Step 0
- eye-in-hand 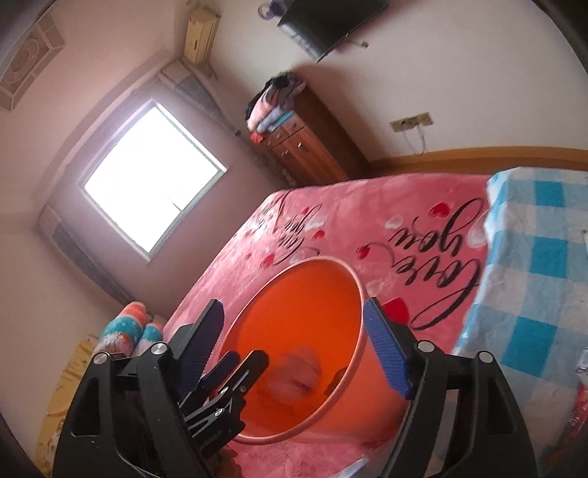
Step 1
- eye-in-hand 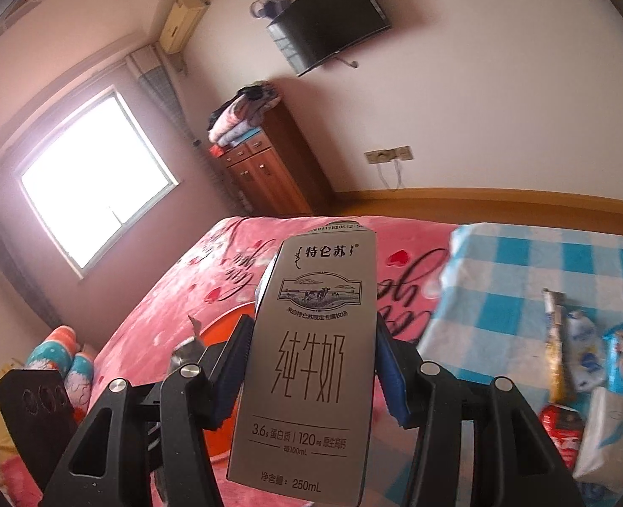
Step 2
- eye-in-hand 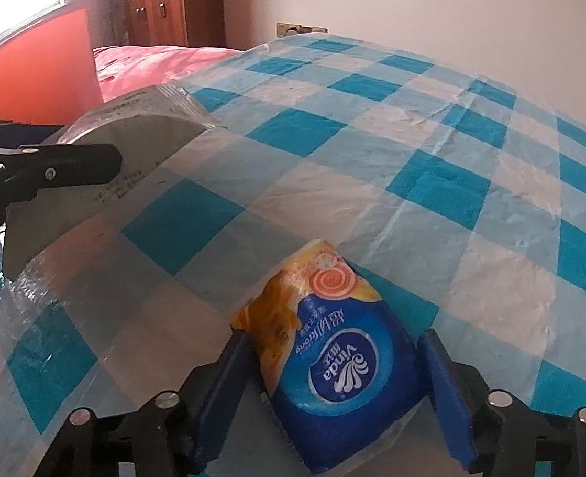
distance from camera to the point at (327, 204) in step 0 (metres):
0.87
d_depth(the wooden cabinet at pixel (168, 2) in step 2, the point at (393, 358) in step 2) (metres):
1.43
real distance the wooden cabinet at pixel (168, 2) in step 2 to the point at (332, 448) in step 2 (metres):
2.27
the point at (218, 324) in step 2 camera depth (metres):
0.13
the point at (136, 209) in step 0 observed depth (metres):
2.17
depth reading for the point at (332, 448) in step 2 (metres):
0.08
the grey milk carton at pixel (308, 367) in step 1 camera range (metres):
0.10
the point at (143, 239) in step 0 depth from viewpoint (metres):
2.24
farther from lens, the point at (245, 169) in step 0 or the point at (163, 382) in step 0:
point at (245, 169) in step 0
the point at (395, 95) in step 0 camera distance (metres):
1.14
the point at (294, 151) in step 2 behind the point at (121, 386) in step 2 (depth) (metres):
0.10
